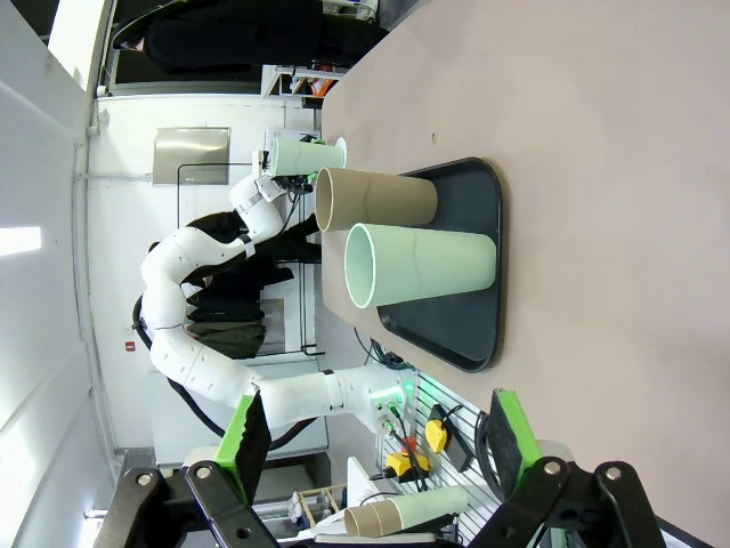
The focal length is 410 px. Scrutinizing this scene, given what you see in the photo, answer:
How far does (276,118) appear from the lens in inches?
160.96

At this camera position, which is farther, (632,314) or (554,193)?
(554,193)

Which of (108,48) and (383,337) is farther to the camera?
(108,48)

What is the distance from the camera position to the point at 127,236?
142.96 inches

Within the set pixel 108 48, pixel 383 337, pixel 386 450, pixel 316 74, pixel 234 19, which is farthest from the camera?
pixel 108 48

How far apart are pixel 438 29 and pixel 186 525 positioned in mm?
636

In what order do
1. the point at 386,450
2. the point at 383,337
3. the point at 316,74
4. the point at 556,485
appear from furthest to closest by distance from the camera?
the point at 316,74 → the point at 386,450 → the point at 383,337 → the point at 556,485

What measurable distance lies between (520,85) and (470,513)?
78.6 cm

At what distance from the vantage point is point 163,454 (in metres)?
3.927

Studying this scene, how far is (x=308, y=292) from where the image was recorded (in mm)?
4459

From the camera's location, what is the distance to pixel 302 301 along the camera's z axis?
14.591 ft

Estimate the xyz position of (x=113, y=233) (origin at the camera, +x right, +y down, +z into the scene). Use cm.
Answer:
(-253.7, -53.2, 356.6)

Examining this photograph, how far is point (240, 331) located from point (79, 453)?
6.589 ft

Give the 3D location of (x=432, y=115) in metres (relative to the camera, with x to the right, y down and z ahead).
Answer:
(0.094, -0.248, 0.563)

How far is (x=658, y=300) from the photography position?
0.269 m

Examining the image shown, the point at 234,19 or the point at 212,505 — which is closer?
the point at 212,505

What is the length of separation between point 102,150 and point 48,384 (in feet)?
7.709

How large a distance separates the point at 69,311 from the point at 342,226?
11.865 ft

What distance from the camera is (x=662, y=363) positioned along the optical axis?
0.264 meters

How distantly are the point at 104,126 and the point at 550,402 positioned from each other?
4472 millimetres

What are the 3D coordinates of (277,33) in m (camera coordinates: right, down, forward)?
(-0.493, -1.378, 1.929)

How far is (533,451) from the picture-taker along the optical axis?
99 millimetres

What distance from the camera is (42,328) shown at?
2.427 meters
